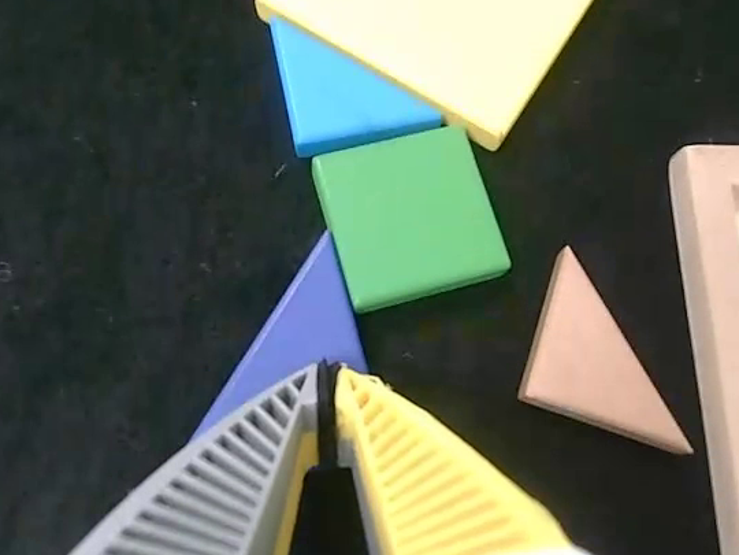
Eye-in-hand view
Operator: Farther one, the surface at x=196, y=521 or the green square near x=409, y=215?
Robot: the green square near x=409, y=215
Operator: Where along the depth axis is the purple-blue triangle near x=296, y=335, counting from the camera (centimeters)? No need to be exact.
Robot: 12 cm
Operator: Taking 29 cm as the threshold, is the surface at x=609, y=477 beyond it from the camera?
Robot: no
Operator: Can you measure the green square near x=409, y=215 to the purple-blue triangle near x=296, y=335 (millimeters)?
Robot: 36 mm
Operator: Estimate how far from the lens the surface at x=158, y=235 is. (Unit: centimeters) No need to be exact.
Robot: 14 cm
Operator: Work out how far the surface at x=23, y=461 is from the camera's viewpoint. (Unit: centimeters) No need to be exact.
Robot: 12 cm
